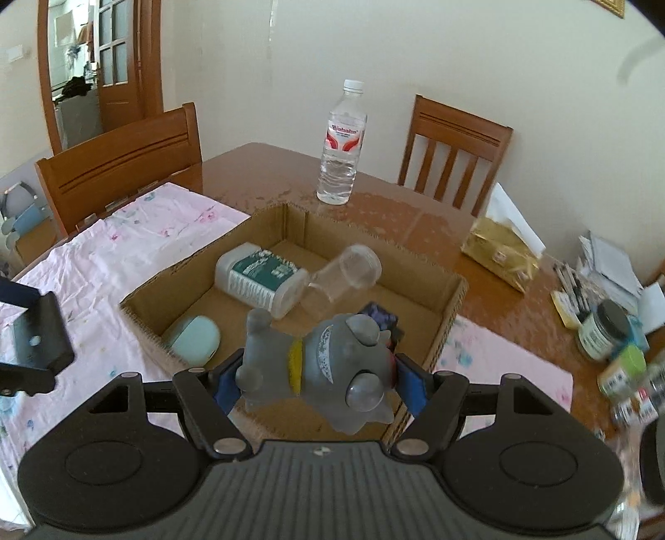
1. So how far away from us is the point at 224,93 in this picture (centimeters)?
141.1 cm
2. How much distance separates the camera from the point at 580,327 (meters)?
0.356 m
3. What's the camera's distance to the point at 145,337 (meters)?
0.230 m
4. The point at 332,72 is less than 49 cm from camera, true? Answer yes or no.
no
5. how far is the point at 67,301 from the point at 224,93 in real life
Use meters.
1.554 m
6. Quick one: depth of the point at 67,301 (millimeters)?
312 mm
